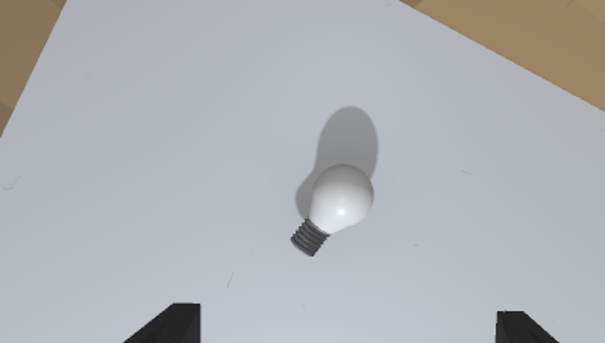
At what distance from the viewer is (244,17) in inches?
12.96

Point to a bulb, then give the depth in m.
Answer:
(334, 205), 0.317 m

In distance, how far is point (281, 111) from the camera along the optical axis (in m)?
0.34

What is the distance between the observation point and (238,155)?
34.3 cm

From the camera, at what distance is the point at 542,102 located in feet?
1.08

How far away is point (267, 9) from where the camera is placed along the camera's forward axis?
32.8 centimetres

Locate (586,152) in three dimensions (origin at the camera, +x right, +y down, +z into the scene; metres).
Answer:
(0.134, -0.009, 0.332)

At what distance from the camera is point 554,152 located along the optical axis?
33.3 centimetres

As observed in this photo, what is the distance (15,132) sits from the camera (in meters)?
0.35

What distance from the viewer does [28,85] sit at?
0.34 metres
